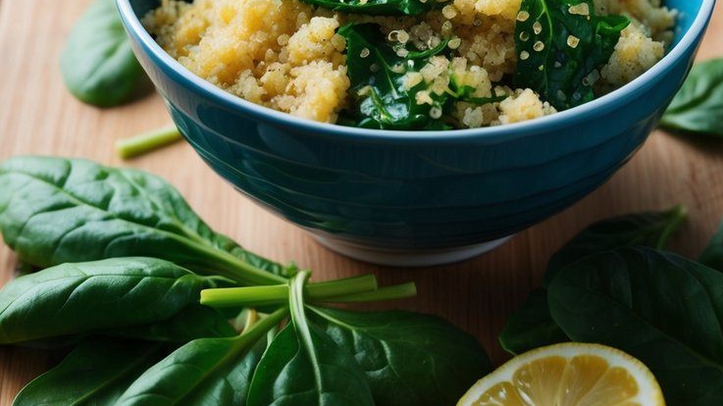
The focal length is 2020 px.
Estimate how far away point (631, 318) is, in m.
0.532
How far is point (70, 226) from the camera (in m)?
0.564
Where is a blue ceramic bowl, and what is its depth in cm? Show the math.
Pixel: (408, 164)
Opposite edges: (136, 45), (703, 25)
Size in the image = √((703 − 136)² + (45 − 25)²) = 567 px
Physical size ≈ 15.2 cm
Depth = focal length × physical size ÷ size in the image = 2020 × 15.2 ÷ 567 = 54.2 cm
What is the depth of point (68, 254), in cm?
56.0
